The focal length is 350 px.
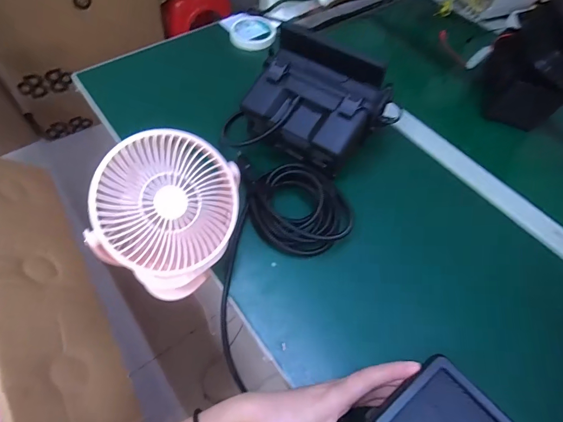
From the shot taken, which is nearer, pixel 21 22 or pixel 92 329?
pixel 92 329

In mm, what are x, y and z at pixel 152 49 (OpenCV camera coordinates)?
(-264, -330, 692)

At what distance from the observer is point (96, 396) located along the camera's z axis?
1.858 ft

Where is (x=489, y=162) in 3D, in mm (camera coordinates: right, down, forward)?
(406, -96, 721)

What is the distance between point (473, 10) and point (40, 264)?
1.08 metres

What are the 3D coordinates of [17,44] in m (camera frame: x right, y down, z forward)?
(-0.855, -0.539, 1.058)

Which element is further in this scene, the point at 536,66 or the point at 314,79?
the point at 536,66

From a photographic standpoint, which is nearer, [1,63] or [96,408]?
[96,408]

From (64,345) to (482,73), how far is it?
93.8 cm

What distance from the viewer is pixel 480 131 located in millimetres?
711

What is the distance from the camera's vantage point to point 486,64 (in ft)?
2.32

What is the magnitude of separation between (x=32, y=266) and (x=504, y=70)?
91.9 cm

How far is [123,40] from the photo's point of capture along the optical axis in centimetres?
124.1

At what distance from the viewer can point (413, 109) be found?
94.2 cm

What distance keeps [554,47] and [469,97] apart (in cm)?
20.8

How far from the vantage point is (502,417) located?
0.27m

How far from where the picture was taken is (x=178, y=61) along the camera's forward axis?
2.411ft

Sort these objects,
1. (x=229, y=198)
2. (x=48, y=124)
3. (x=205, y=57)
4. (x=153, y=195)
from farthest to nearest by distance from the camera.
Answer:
(x=48, y=124)
(x=205, y=57)
(x=229, y=198)
(x=153, y=195)

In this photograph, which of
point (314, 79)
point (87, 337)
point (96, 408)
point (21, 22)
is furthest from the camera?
point (21, 22)

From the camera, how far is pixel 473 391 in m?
0.27

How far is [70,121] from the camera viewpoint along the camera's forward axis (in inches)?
53.95

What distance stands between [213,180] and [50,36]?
3.670ft

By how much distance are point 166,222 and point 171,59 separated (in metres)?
0.51
